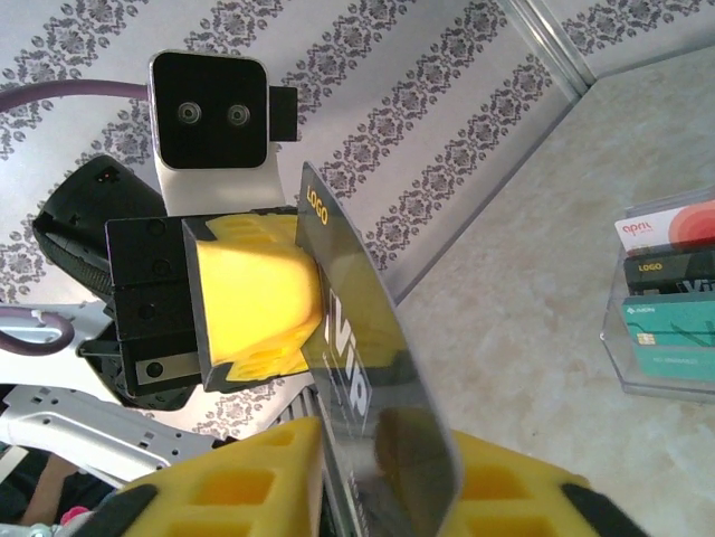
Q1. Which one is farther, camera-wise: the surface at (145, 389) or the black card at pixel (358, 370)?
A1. The surface at (145, 389) is deeper.

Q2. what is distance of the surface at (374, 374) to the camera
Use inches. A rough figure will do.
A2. Close to 3 inches.

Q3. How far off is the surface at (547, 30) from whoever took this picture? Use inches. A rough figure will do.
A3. The depth is 29 inches.

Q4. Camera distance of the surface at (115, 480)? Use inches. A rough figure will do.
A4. It's roughly 16 inches from the lens.

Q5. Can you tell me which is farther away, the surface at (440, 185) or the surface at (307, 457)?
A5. The surface at (440, 185) sits farther back.

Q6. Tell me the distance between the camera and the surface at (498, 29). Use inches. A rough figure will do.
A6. I'd say 29 inches.

